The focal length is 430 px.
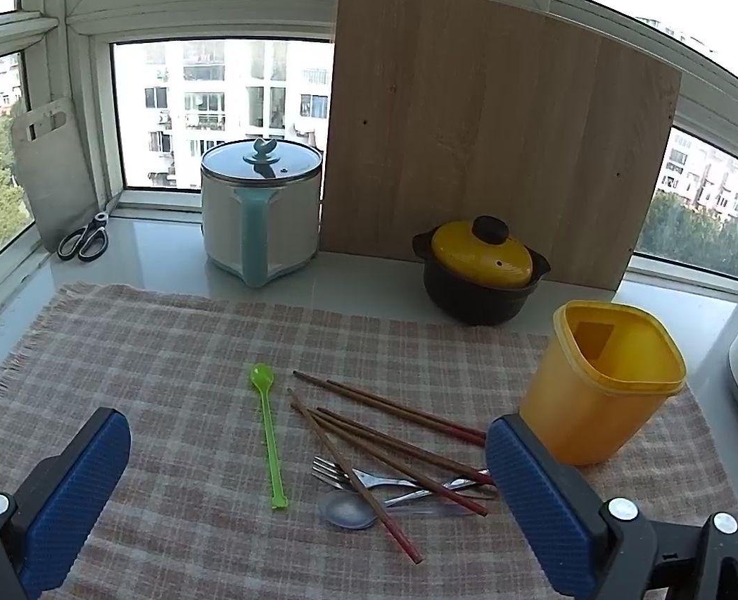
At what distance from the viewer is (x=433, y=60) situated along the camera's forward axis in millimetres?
515

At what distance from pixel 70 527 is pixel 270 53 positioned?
2.244 ft

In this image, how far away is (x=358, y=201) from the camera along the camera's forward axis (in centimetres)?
62.8

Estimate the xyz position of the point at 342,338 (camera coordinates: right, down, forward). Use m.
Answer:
(-0.032, 0.046, 0.518)

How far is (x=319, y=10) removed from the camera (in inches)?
19.51

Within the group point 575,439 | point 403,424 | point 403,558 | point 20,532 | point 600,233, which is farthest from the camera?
point 600,233

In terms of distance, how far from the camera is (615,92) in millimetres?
526

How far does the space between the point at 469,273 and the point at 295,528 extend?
356 millimetres

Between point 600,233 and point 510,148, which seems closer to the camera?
point 510,148

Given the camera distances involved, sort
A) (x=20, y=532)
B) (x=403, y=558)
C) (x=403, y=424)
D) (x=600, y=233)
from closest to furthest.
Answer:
(x=20, y=532) → (x=403, y=558) → (x=403, y=424) → (x=600, y=233)

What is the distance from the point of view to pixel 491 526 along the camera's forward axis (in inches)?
13.70

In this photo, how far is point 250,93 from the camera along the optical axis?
627 millimetres

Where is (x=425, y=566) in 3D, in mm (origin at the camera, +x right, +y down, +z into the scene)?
(55, 221, 313)

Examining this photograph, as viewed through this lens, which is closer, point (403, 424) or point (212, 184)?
point (403, 424)

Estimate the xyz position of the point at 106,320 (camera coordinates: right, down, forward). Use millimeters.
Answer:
(-326, 27, 471)

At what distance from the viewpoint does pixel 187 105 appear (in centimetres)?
63.2

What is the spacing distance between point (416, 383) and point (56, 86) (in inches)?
27.67

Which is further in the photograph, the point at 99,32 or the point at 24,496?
the point at 99,32

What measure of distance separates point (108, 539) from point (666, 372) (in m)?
0.541

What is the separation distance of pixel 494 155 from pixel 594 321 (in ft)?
0.962

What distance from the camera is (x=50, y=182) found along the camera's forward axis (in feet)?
1.752

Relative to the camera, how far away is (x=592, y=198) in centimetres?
62.3

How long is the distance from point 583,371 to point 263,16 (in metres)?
0.578
